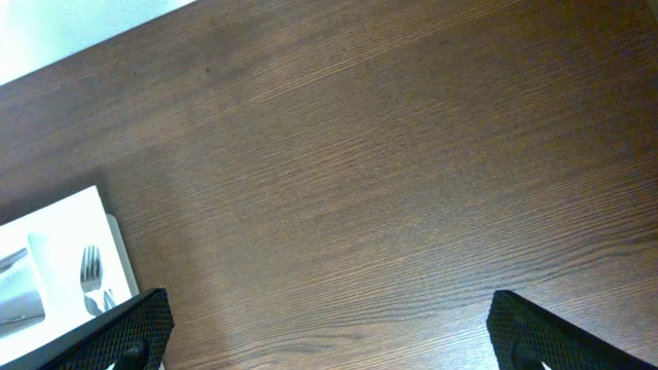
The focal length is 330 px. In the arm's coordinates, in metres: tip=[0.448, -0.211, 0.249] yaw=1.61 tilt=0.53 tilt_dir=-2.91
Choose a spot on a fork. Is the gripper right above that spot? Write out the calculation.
Fork: at (89, 267)
Going straight down, the gripper lands at: (354, 240)
Error right in the picture ≈ -0.288 m
Error up in the picture ≈ -0.034 m
Picture right, in the arm's axes = (cos(yaw), sin(yaw)) = (cos(1.61), sin(1.61)) = (-0.039, 0.999)
Picture up, in the arm's axes = (-sin(yaw), cos(yaw)) = (-0.999, -0.039)
Move = error right × picture right + error up × picture up = -0.288 × (-0.039, 0.999) + (-0.034) × (-0.999, -0.039) = (0.045, -0.286) m
Goal = tip + move = (0.448, -0.211) + (0.045, -0.286) = (0.493, -0.497) m
Length of the move = √(0.045² + (-0.286)²) = 0.290 m
Lined up (within 0.02 m)? 0.290 ≥ 0.02, so no
